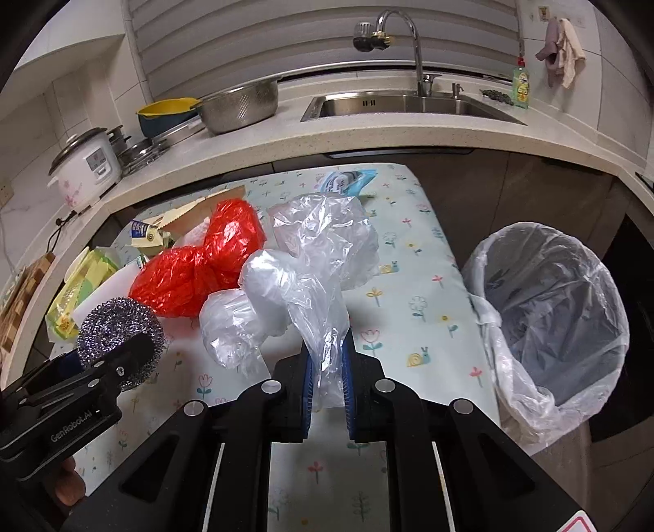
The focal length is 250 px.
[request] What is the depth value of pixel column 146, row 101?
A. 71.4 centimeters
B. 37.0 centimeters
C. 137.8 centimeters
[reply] A.
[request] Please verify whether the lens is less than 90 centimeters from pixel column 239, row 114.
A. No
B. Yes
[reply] B.
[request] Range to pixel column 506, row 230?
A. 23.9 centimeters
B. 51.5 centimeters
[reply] A.
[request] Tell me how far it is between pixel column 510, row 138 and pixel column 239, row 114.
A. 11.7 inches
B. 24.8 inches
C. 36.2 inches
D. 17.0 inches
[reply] B.
